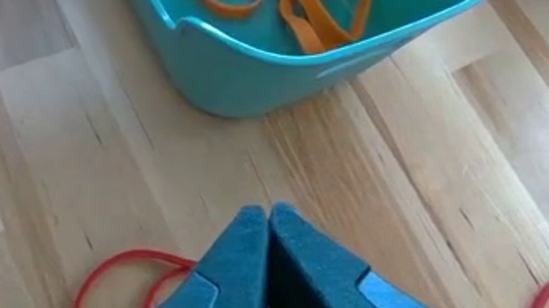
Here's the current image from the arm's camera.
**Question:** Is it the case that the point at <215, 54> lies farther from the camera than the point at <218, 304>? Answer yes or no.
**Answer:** yes

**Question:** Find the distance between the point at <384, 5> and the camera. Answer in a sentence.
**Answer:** That's 19.4 centimeters.

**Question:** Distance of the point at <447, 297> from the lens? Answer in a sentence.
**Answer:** Its depth is about 18.6 centimeters.

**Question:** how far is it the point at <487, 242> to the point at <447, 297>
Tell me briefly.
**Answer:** About 2.8 centimeters apart.

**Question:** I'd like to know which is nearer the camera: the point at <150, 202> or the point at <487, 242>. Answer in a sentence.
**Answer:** The point at <150, 202> is nearer the lens.

